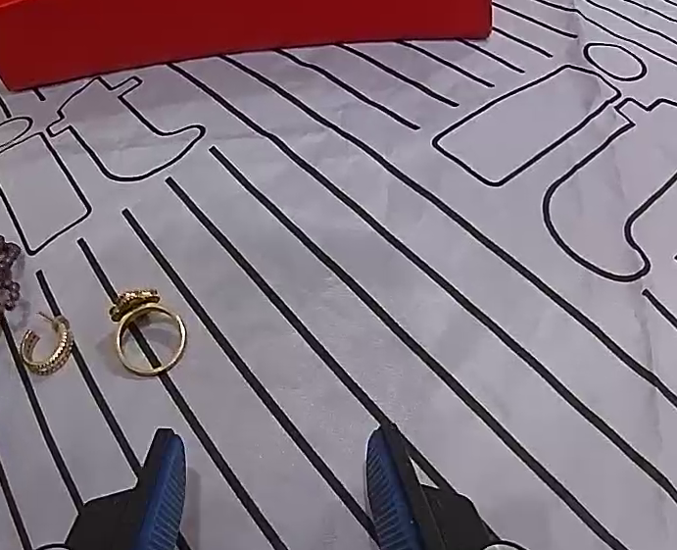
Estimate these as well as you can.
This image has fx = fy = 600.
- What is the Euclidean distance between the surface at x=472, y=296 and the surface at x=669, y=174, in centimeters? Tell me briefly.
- 8.3 cm or so.
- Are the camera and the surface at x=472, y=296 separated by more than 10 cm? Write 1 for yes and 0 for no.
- 1
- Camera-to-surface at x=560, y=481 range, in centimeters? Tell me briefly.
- Maybe 12.4 cm.
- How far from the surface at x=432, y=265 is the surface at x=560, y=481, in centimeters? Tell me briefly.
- Just about 6.8 cm.
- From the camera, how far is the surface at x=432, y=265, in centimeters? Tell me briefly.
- That's 16.6 cm.
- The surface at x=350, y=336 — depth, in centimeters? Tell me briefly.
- Roughly 15.6 cm from the viewpoint.
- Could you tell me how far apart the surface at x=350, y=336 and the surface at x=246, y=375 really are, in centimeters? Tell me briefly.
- I get 2.9 cm.
